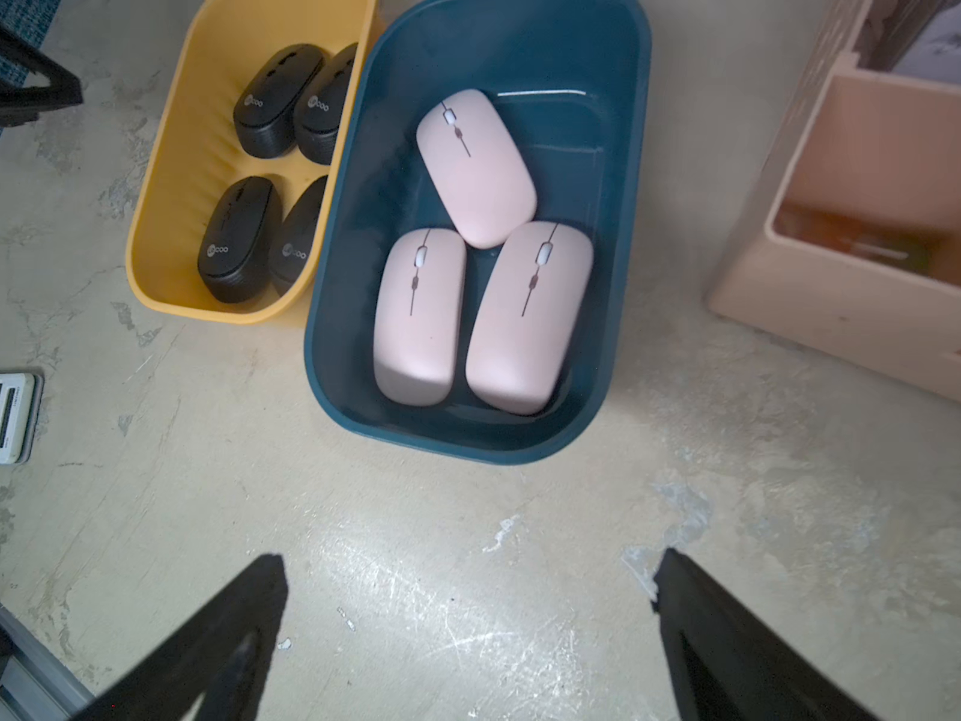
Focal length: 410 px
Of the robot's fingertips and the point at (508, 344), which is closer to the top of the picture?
The point at (508, 344)
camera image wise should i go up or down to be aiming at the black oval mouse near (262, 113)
Up
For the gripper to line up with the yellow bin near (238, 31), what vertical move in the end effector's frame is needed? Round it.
Up: 16 centimeters
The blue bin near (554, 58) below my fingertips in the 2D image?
No
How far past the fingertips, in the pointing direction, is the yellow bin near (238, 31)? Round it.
34 centimeters
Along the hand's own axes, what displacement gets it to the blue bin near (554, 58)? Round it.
Right: 5 centimeters, then up: 13 centimeters, then forward: 25 centimeters
